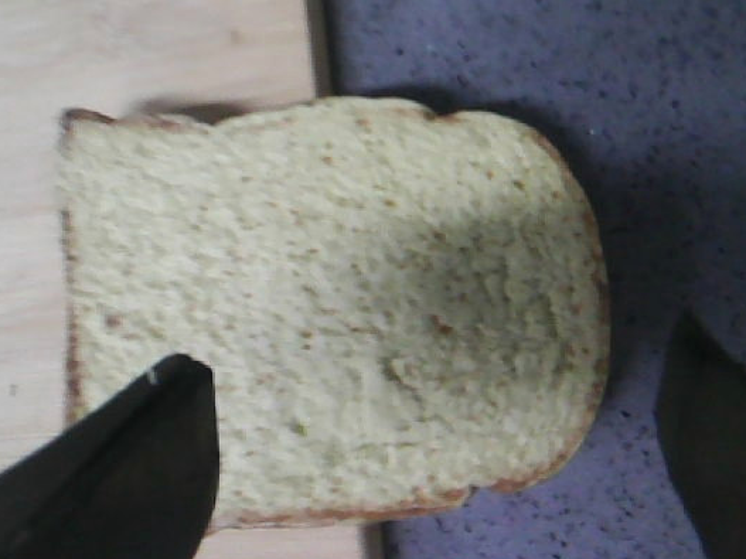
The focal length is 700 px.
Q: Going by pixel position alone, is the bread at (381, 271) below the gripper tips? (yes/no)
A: No.
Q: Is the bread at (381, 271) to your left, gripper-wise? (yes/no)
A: Yes.
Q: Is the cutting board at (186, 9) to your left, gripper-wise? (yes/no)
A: Yes.
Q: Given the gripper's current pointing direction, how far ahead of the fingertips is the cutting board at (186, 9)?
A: 12.1 centimeters.
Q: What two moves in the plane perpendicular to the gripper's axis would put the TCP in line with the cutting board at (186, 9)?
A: 7.4 centimeters to the left and 5.3 centimeters up.
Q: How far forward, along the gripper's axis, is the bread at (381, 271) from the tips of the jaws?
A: 7.0 centimeters.
